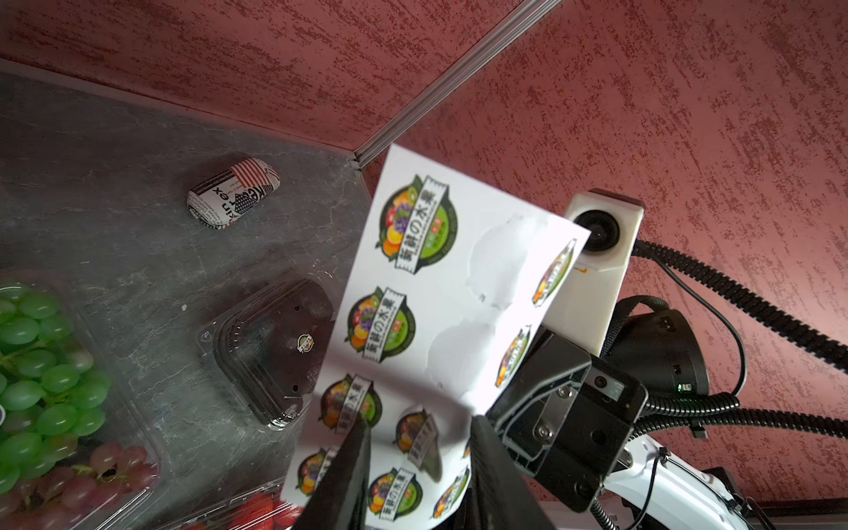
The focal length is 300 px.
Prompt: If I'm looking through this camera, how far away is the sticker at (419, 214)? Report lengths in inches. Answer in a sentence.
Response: The range from the camera to the sticker at (419, 214) is 3.0 inches.

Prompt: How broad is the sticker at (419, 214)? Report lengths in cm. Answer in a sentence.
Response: For the sticker at (419, 214), the width is 2.2 centimetres.

